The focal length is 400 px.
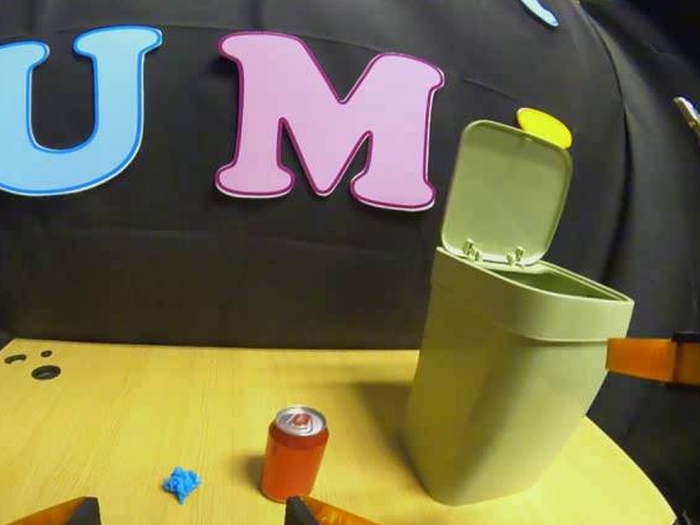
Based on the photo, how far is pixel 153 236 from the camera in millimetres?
552

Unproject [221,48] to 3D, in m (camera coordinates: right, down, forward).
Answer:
(-0.147, -0.375, 0.495)

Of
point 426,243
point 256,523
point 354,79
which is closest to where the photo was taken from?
point 256,523

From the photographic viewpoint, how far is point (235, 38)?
497 millimetres

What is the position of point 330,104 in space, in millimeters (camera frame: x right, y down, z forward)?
(-7, -276, 574)

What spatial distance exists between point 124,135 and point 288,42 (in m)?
0.304

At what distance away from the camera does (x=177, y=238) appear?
0.566 m

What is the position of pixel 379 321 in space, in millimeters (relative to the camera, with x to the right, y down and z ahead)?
(57, 121, 729)

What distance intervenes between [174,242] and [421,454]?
19.50 inches

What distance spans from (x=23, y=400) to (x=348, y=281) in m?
0.570

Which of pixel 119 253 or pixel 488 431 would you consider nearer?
pixel 488 431

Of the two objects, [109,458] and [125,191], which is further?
[125,191]

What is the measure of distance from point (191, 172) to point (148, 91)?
0.161 m

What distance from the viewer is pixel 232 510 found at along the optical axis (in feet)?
1.000

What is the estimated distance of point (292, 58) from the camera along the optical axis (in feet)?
1.752

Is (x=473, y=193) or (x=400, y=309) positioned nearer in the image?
(x=473, y=193)

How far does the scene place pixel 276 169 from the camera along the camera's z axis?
22.97 inches

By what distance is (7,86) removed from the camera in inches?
14.82

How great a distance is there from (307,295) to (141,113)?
425 millimetres

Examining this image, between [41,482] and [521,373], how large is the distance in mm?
498

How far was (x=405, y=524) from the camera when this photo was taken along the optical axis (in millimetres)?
331

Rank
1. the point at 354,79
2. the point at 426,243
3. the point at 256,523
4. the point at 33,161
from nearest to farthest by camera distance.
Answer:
the point at 256,523 → the point at 33,161 → the point at 354,79 → the point at 426,243

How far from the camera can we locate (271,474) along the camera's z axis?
1.100 feet
